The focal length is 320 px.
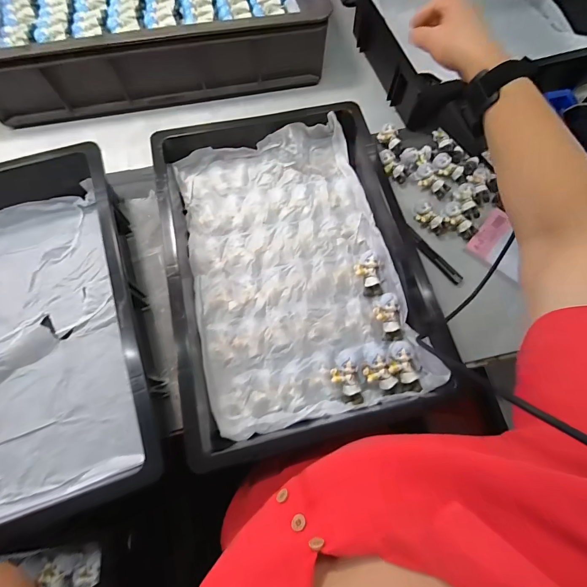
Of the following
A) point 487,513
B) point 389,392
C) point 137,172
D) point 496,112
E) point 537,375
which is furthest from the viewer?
point 137,172

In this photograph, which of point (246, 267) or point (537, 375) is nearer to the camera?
point (537, 375)

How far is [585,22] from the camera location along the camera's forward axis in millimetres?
509

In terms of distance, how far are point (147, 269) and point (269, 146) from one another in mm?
255

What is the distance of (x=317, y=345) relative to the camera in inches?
16.10

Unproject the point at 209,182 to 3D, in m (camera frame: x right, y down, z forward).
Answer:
(-0.126, -0.166, 0.474)

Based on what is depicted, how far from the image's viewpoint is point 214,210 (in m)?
0.458

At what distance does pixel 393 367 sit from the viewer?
381 millimetres

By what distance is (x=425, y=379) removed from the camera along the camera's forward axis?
0.356 meters

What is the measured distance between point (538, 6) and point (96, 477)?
3.240ft

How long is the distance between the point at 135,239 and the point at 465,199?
49.6 cm

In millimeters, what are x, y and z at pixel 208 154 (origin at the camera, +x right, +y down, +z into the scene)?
(-123, -203, 462)

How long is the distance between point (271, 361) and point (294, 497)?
0.165 meters

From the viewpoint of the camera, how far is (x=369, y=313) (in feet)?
1.385

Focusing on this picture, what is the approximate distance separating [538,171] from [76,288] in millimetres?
549

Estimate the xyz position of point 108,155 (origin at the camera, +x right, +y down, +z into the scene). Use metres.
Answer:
(-0.300, -0.224, 0.512)

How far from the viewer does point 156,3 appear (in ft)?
1.795

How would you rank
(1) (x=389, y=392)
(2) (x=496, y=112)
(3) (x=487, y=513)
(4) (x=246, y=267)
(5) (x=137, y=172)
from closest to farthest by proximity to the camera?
(3) (x=487, y=513) → (2) (x=496, y=112) → (1) (x=389, y=392) → (4) (x=246, y=267) → (5) (x=137, y=172)

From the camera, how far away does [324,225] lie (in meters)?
0.457

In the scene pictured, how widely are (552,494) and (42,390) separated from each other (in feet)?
1.670

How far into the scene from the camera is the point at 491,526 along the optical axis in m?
0.173

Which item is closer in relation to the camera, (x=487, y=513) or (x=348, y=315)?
(x=487, y=513)
